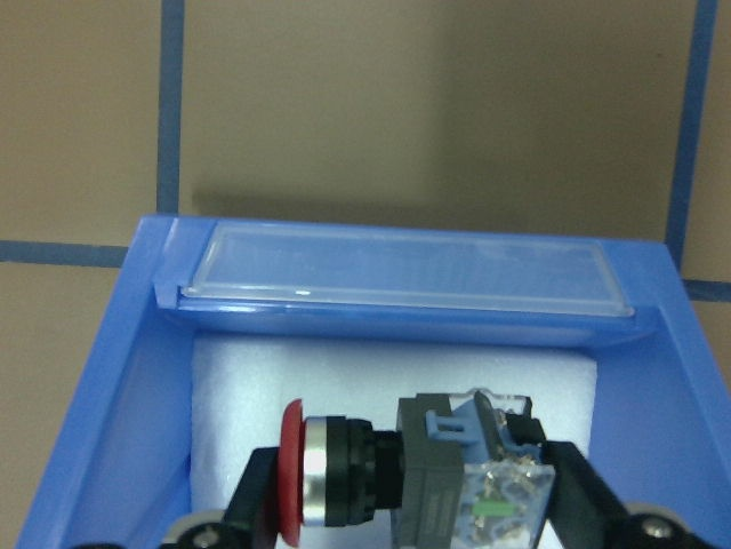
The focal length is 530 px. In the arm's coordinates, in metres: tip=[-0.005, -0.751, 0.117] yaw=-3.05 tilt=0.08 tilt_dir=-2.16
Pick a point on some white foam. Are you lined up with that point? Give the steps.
White foam: at (247, 376)
Where the gripper would land: (409, 466)
Gap right in the picture ≈ -0.063 m
Gap up in the picture ≈ 0.009 m
Picture right, in the arm's axes = (cos(yaw), sin(yaw)) = (cos(-3.05), sin(-3.05)) = (-0.996, -0.091)
Picture up, in the arm's axes = (-sin(yaw), cos(yaw)) = (0.091, -0.996)
Move = gap right × picture right + gap up × picture up = -0.063 × (-0.996, -0.091) + 0.009 × (0.091, -0.996) = (0.064, -0.003) m
New position = tip + move = (-0.005, -0.751) + (0.064, -0.003) = (0.059, -0.754) m
Length of the move = √(0.064² + (-0.003)²) = 0.064 m
Lined up (within 0.02 m)? 0.064 ≥ 0.02, so no
